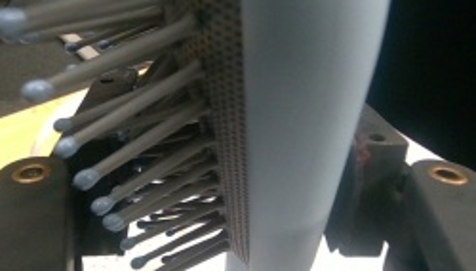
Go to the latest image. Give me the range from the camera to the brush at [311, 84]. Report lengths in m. 0.057
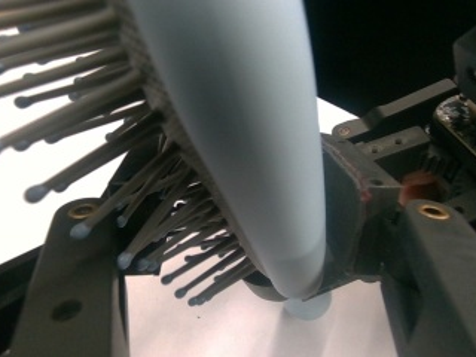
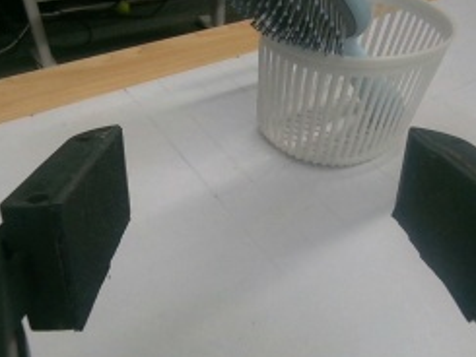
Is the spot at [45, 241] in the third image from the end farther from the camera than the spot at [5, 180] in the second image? nope
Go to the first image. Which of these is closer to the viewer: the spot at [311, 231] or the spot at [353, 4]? spot at [353, 4]
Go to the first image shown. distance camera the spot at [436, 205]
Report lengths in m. 0.074
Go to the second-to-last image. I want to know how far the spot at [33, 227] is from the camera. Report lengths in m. 0.205
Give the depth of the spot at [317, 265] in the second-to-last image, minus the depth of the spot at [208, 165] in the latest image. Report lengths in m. -0.225
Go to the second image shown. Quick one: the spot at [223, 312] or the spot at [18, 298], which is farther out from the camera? spot at [223, 312]
